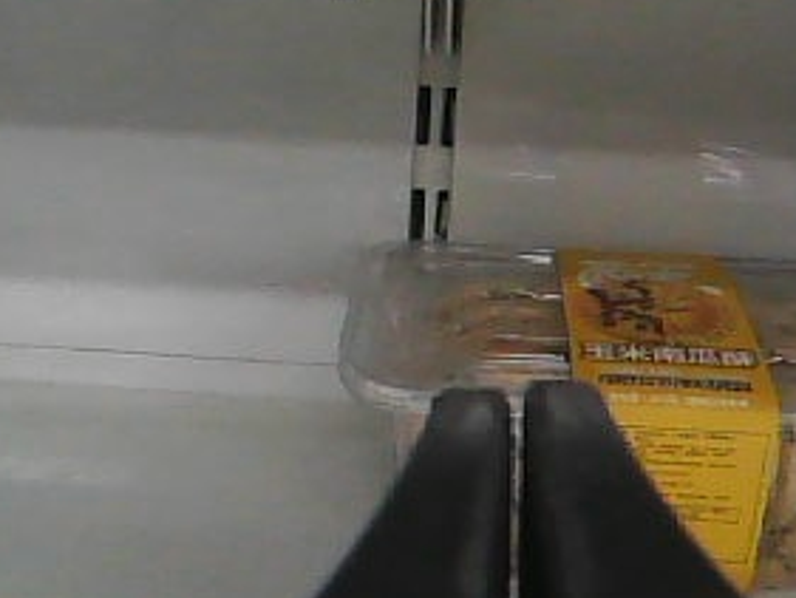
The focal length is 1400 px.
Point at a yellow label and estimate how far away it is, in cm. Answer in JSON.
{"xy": [658, 324], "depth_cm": 55.0}
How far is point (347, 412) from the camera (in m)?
0.661
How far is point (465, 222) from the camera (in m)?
0.652
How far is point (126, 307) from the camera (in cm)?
66.3
